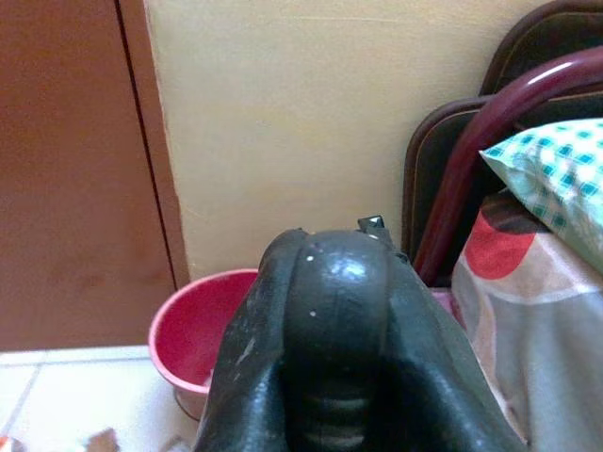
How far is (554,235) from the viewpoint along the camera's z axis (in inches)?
18.03

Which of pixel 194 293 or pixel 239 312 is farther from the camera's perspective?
pixel 194 293

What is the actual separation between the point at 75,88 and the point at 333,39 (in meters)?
0.398

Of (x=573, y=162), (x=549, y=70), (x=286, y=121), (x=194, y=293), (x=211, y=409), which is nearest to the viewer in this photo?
(x=211, y=409)

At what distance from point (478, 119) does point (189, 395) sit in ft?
1.984

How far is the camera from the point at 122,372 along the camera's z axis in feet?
3.057

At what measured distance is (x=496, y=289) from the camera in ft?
1.737

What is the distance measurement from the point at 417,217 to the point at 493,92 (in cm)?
23.8

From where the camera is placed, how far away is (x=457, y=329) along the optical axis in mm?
66

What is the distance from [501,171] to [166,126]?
51.5 cm

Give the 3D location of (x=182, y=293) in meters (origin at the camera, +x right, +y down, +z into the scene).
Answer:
(-0.233, 0.143, 0.753)

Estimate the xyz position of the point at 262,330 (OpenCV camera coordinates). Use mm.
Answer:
(-6, 18, 62)

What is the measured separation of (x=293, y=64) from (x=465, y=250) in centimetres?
39.8

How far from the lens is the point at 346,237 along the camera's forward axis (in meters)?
0.068

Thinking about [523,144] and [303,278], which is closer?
[303,278]

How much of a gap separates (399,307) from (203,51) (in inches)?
23.46

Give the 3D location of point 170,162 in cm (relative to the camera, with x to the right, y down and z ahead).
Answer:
(-23.2, -10.1, 67.9)

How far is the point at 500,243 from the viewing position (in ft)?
1.726

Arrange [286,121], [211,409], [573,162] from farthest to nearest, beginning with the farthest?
[286,121] > [573,162] > [211,409]

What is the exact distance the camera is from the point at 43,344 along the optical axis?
918 mm

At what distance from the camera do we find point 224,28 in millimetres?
554

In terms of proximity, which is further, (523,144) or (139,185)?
(139,185)

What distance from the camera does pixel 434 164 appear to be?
639mm
